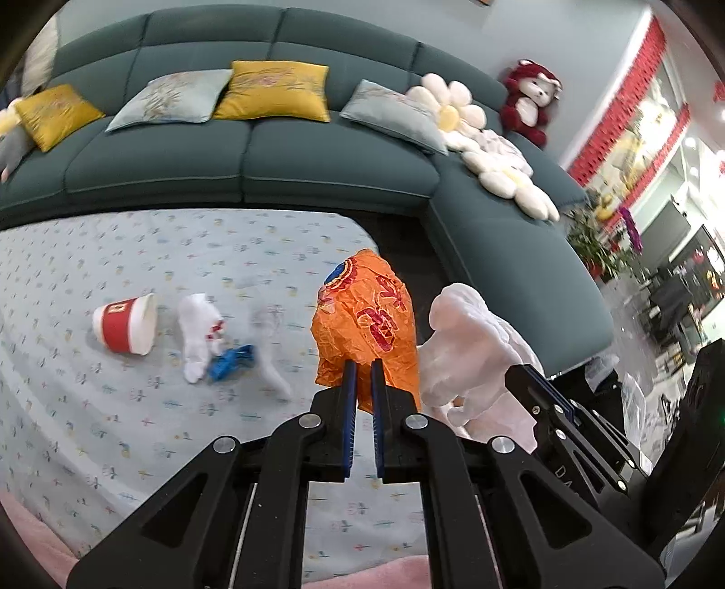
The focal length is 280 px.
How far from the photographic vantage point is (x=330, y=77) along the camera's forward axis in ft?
3.300

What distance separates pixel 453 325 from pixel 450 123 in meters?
1.469

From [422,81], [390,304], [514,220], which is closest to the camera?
[390,304]

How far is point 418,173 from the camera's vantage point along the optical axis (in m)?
0.954

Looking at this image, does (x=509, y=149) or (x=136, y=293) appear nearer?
(x=136, y=293)

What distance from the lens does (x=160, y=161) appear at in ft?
2.022

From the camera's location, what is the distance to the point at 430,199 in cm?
100.9

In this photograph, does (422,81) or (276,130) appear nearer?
(276,130)

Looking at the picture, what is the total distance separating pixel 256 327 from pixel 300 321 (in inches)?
2.42

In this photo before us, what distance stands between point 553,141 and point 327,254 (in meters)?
1.881

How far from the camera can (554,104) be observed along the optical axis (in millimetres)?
1245

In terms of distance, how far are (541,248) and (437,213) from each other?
1.333 feet

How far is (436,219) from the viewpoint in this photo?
963 mm

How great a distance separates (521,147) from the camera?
1375 millimetres

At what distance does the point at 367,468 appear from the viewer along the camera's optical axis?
0.930ft

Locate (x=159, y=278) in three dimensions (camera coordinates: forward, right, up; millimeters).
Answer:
(336, -305, 24)

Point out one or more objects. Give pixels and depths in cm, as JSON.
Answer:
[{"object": "table", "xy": [136, 254], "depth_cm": 34.2}, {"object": "red cup", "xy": [125, 324], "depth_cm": 24.3}, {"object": "crumpled orange wrapper", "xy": [367, 326], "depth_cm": 15.0}]

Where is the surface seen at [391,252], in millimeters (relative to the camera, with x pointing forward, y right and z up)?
(1223, 124, 187)
